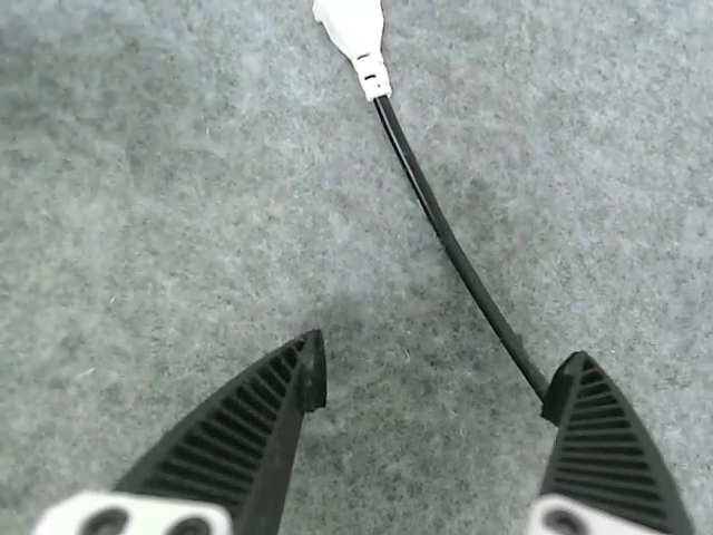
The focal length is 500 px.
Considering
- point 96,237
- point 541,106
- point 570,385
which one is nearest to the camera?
point 570,385

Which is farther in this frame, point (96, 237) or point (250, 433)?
point (96, 237)

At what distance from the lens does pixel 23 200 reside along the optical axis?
141 millimetres

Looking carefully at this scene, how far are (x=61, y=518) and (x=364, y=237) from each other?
115mm

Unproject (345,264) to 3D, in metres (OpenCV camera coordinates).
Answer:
(-0.002, 0.001, 0.163)

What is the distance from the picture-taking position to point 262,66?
16.6cm

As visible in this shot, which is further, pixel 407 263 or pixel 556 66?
pixel 556 66

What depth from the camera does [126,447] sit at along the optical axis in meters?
0.136

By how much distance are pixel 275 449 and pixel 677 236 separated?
18.9 centimetres

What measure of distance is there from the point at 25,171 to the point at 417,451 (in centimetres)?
14.2

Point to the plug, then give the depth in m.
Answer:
(354, 27), 0.168 m

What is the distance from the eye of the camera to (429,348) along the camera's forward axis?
16.6cm

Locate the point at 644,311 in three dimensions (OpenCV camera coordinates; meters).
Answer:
(0.111, 0.019, 0.193)

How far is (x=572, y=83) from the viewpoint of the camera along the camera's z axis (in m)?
0.203

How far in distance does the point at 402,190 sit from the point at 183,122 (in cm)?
7.4

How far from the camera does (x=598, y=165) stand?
0.655ft

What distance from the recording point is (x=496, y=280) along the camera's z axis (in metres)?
0.177

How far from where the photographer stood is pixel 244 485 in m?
0.081
